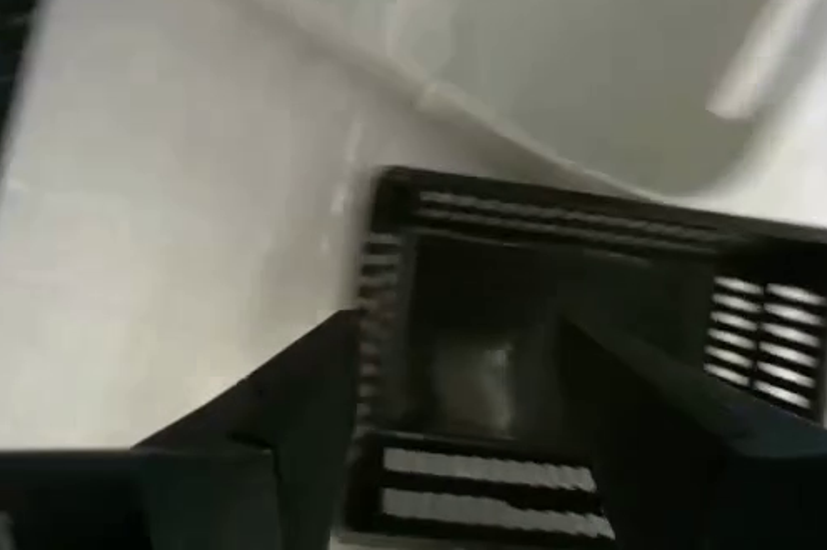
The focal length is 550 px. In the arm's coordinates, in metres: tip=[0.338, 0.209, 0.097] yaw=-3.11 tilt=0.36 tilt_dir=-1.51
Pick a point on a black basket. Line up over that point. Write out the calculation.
Black basket: pixel (492, 252)
Going straight down, the gripper lands at: (452, 302)
Error right in the image ≈ 0.016 m
Error up in the image ≈ 0.020 m
Image right, in the arm's axes = (cos(yaw), sin(yaw)) = (cos(-3.11), sin(-3.11)) = (-1.000, -0.032)
Image up, in the arm's axes = (-sin(yaw), cos(yaw)) = (0.032, -1.000)
Move = error right × image right + error up × image up = 0.016 × (-1.000, -0.032) + 0.020 × (0.032, -1.000) = (-0.015, -0.021) m
Target = tip + move = (0.338, 0.209) + (-0.015, -0.021) = (0.323, 0.188) m
Distance to move = √((-0.015)² + (-0.021)²) = 0.026 m
Lined up before the move (within 0.02 m)? 0.026 ≥ 0.02, so no
